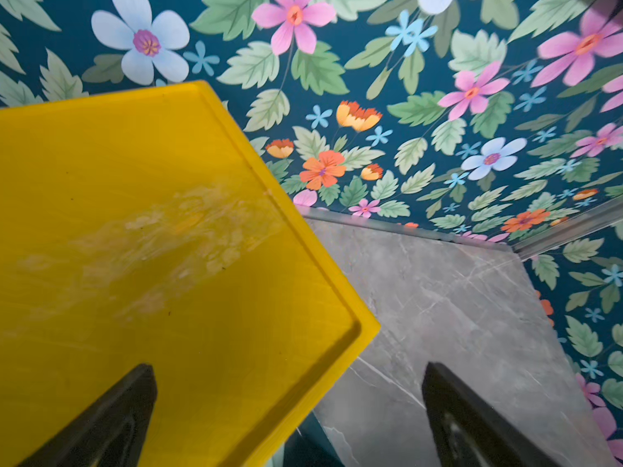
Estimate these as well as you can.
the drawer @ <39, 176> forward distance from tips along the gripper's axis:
74 millimetres
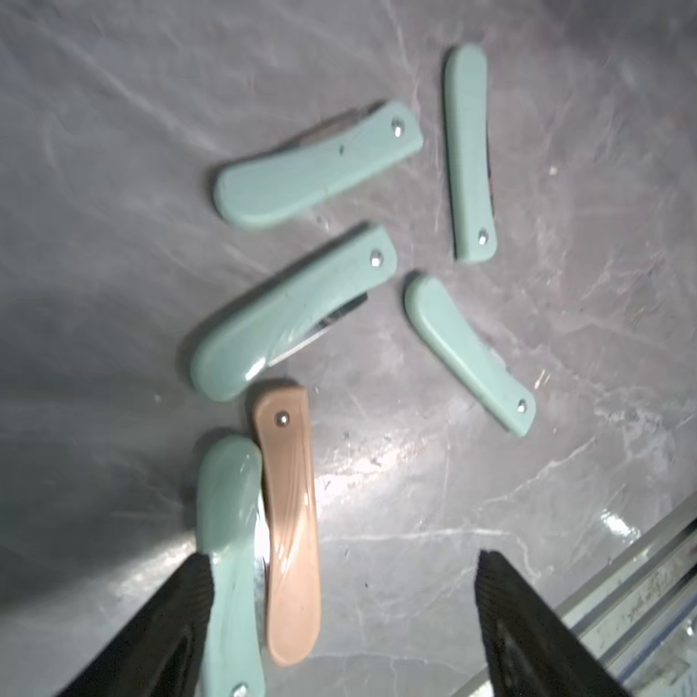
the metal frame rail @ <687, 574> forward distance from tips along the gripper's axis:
119 millimetres
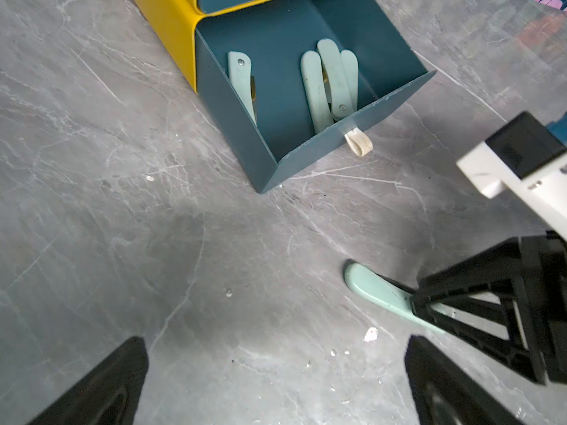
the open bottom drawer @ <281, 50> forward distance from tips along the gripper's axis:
260 millimetres
